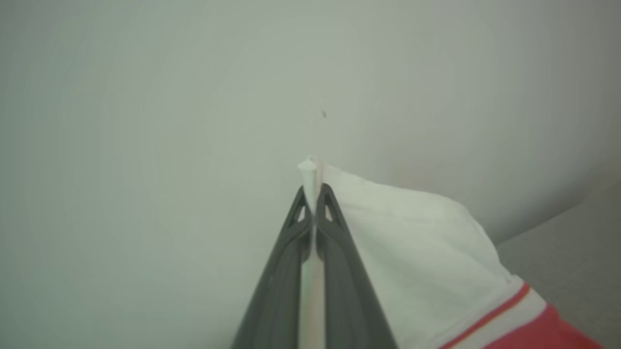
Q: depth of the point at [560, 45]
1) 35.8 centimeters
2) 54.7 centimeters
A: 1)
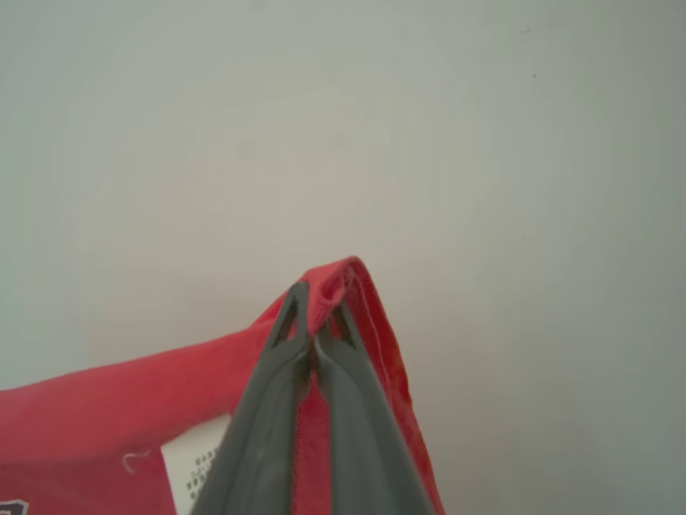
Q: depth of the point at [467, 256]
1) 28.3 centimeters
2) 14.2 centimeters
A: 1)
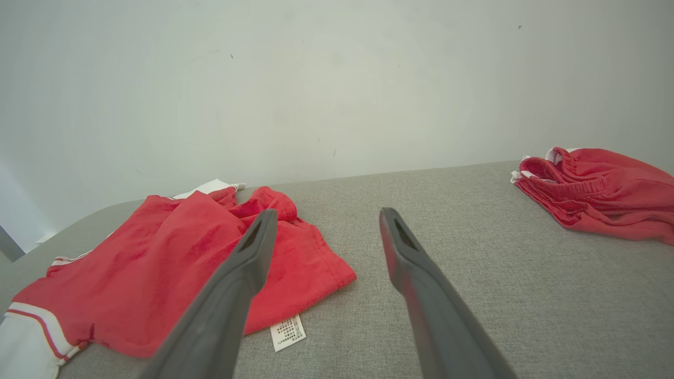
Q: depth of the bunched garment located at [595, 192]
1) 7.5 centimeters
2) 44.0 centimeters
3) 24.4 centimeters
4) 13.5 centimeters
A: 3)
